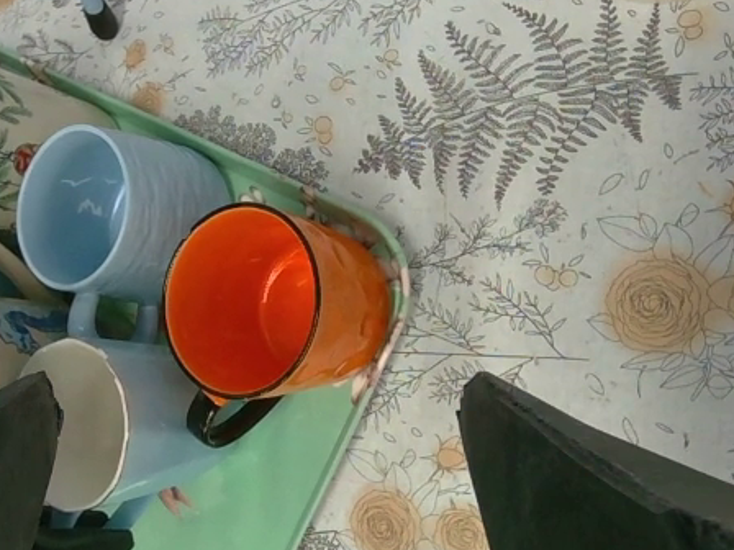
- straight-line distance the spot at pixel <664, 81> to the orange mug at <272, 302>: 0.216 m.
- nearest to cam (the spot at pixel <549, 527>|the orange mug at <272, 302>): The spot at pixel <549, 527>.
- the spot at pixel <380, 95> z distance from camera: 0.394 m.
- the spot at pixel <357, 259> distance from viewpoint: 0.351 m.
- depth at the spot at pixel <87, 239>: 0.421 m.
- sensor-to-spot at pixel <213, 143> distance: 0.441 m.
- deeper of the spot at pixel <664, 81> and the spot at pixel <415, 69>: The spot at pixel <415, 69>.
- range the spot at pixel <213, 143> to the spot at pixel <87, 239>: 0.099 m.
